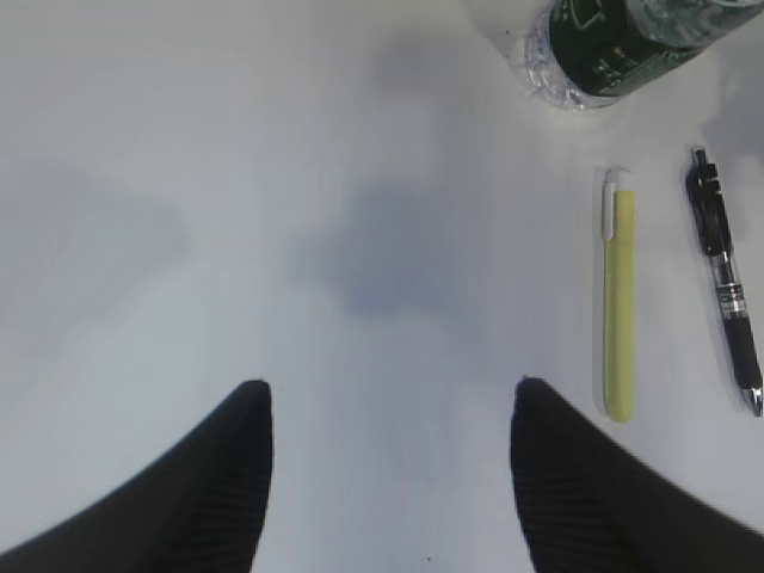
- Determine the displacement, expressed in the gripper frame, that brings the fingertips to the bottle. Tell me briefly.
- Should be 9.0 cm right, 6.8 cm up and 17.8 cm forward.
- Tell me how far the end effector's fingertips are from the yellow-green pen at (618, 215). Tell me briefly.
- About 22.8 cm straight-line.
